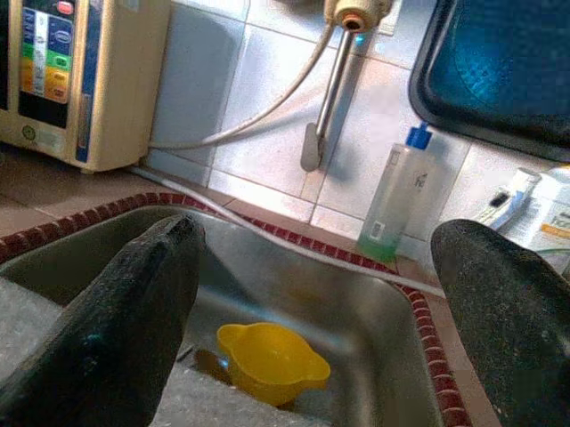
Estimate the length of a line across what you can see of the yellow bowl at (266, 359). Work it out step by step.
Physical size ~ 13.8 cm
Edges: (218, 329), (314, 389)
Size in the image = sqrt((314 - 218)**2 + (389 - 329)**2) = 113 px
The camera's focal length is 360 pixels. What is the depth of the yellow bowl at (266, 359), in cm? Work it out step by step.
Depth = focal length * physical size / size in the image = 360 * 13.8 / 113 = 44.0 cm
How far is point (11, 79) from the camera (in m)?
0.461
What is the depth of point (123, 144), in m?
0.522
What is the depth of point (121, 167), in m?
0.578
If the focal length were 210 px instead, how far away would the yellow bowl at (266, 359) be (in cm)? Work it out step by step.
Depth = focal length * physical size / size in the image = 210 * 13.8 / 113 = 25.6 cm
